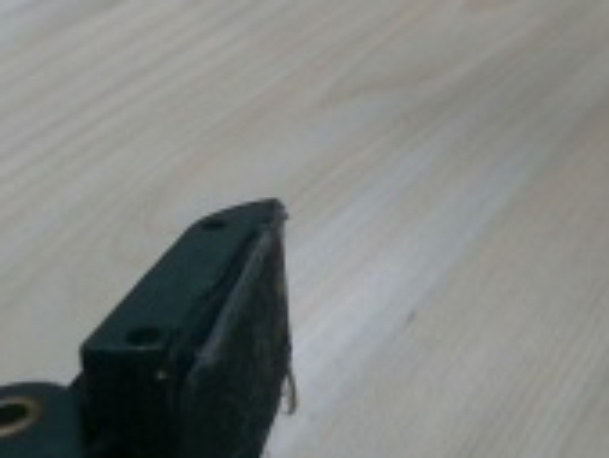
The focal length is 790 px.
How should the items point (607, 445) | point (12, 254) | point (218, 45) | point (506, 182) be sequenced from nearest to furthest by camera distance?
point (607, 445), point (12, 254), point (506, 182), point (218, 45)

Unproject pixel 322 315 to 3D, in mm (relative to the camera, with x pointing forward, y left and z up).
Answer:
(208, -6, -22)

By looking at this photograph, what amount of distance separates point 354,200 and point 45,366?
9.2cm

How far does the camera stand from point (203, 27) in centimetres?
27.9

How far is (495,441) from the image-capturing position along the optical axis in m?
0.188

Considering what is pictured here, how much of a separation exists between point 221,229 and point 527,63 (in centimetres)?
21.8

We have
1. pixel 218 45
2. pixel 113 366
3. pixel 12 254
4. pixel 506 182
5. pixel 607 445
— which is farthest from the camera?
pixel 218 45

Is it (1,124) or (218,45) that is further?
(218,45)

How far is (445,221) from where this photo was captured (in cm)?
23.1

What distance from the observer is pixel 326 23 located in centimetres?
28.6

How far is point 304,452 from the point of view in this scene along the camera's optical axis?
7.27 inches

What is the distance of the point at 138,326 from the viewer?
7.4 centimetres

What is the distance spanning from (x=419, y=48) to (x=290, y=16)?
0.158ft

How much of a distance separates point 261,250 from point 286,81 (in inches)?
7.16

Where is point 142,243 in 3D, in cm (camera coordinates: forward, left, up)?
(22.0, 4.1, -0.3)

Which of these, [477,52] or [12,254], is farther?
[477,52]

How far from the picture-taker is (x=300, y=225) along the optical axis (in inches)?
8.91

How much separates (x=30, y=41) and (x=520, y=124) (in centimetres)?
16.1

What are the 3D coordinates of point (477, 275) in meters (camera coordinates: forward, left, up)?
(0.218, -0.049, -0.013)

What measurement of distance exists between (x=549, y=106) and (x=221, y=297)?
21.5 cm

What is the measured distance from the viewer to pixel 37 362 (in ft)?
0.646

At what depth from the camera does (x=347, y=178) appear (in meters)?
0.239

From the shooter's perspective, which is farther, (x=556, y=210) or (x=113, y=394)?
(x=556, y=210)
